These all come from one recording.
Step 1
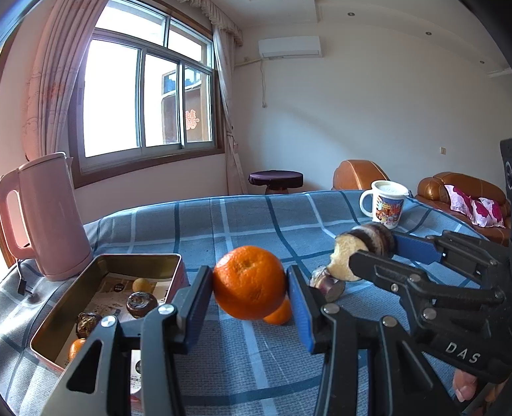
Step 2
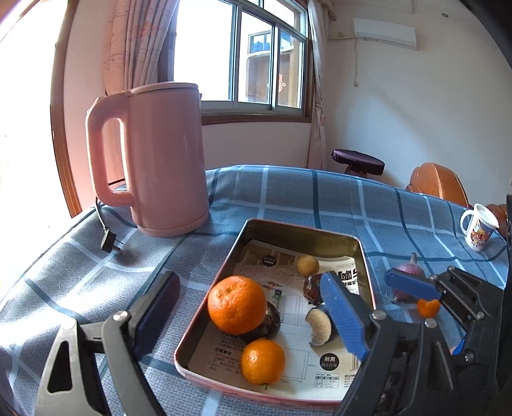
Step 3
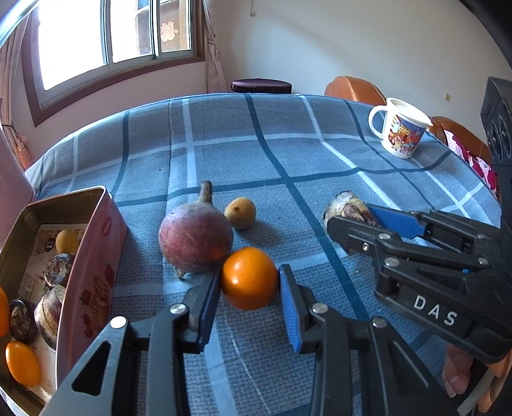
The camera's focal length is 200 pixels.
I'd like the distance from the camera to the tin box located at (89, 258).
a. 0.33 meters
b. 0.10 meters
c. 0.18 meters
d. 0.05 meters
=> b
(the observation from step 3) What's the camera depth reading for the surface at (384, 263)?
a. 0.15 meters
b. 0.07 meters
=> b
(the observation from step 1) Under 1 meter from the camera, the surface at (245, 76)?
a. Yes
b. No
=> b
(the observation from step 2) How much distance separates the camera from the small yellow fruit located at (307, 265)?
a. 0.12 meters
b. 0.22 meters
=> b
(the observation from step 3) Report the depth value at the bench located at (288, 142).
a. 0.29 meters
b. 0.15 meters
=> a
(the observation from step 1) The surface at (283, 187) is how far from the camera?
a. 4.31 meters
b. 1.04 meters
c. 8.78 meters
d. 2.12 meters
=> d
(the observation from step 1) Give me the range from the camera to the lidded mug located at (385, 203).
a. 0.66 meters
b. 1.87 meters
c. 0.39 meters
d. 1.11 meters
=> c
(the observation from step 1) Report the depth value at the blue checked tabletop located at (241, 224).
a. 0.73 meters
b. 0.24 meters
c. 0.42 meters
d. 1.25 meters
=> c
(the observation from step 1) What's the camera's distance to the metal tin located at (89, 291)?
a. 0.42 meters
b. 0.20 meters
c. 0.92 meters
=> b
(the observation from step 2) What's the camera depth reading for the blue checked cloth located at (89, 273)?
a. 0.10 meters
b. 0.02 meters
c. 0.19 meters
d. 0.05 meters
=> c
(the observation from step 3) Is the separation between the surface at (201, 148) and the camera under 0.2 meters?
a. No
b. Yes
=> a
